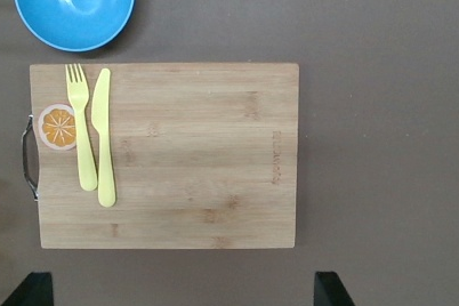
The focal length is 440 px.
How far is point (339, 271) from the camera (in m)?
0.590
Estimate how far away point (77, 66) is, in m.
0.538
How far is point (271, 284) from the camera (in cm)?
59.2
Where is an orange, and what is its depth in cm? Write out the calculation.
Pixel: (57, 133)
Opposite edges: (57, 104), (57, 149)
Apparent size = 149 − 104 = 45 px
True size ≈ 5.6 cm
Depth = focal length × true size ÷ apparent size = 440 × 5.6 ÷ 45 = 54.8 cm
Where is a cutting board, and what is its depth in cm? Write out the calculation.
Pixel: (204, 133)
Opposite edges: (38, 155), (296, 155)
Apparent size = 296 − 38 = 258 px
True size ≈ 32.4 cm
Depth = focal length × true size ÷ apparent size = 440 × 32.4 ÷ 258 = 55.3 cm
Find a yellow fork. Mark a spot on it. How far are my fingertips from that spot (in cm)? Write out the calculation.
Where the fingertips would meet: at (184, 281), depth ≈ 16.4 cm
Yellow fork: at (78, 91), depth ≈ 54.0 cm
Forward = object depth − fingertip depth = 54.0 − 16.4 = 37.6 cm
Right of the fingertips ≈ -15.4 cm
Down from the fingertips ≈ -9.0 cm
Total distance = √(forward² + right² + down²) = √(37.6² + (-15.4)² + (-9.0)²) = 41.6 cm
